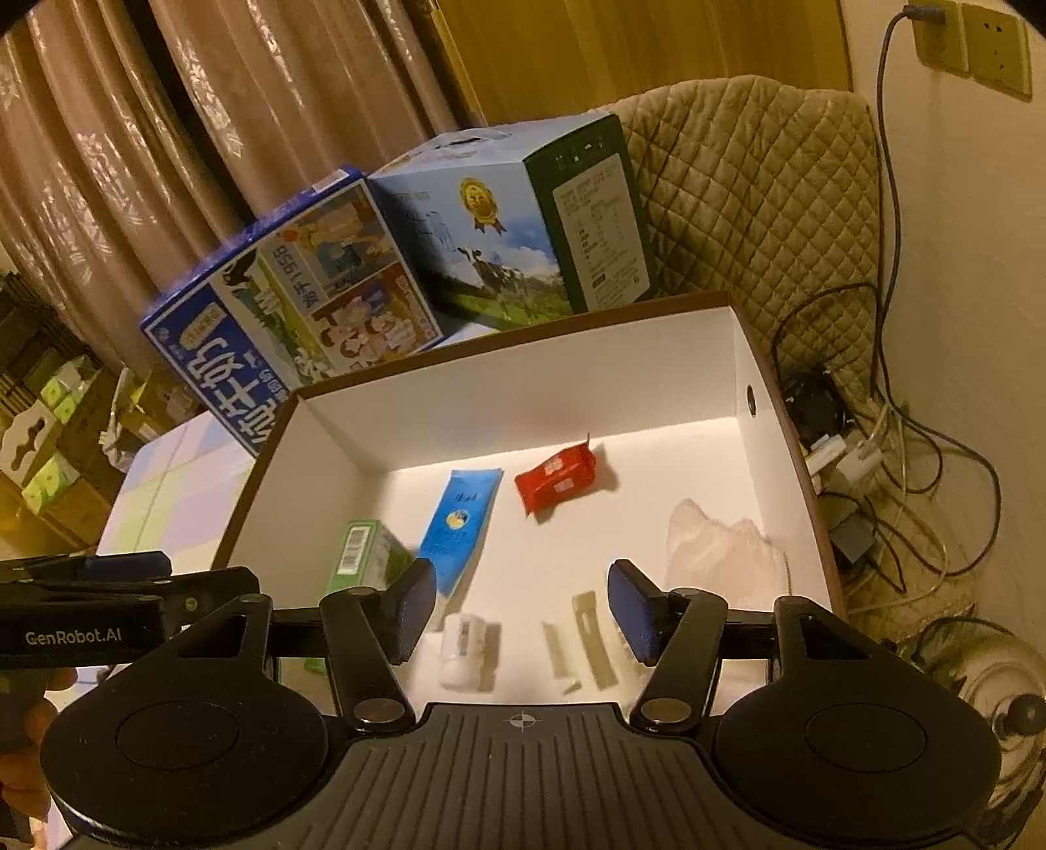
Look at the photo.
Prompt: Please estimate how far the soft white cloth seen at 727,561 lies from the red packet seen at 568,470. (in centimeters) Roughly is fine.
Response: Around 14 centimeters, point to point.

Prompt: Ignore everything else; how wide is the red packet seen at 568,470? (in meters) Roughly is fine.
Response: It measures about 0.03 meters.

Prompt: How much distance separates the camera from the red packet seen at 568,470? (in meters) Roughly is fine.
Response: 0.34 meters from the camera.

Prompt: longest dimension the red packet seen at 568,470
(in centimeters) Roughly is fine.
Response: Around 6 centimeters, longest side.

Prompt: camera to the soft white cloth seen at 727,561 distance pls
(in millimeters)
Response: About 234 millimeters from the camera.

